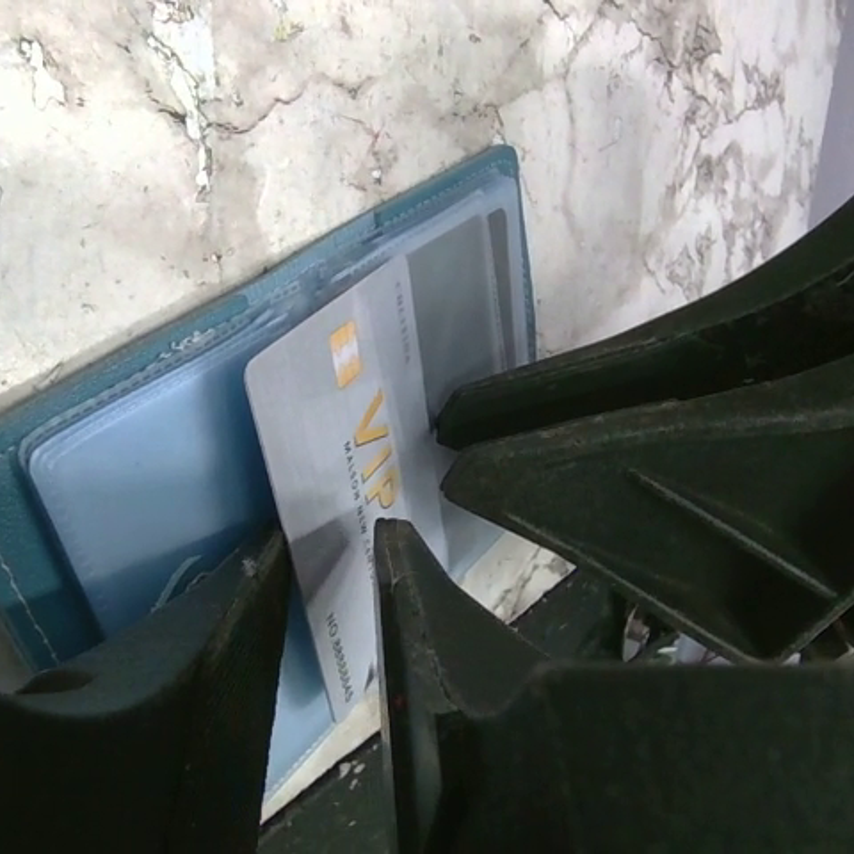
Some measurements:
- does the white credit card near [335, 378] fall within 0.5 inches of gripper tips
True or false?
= False.
